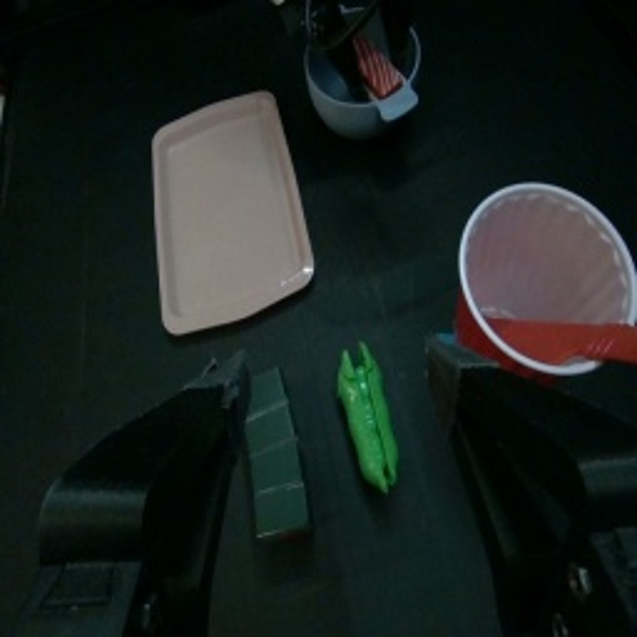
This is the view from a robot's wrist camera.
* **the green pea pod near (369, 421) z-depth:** 0.30 metres
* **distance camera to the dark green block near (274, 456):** 0.28 metres
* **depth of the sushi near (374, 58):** 0.38 metres
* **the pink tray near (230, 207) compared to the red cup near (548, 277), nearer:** the red cup
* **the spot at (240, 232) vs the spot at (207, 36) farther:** the spot at (207, 36)
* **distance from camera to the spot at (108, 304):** 0.39 metres
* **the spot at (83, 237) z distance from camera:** 0.43 metres
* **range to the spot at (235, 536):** 0.30 metres
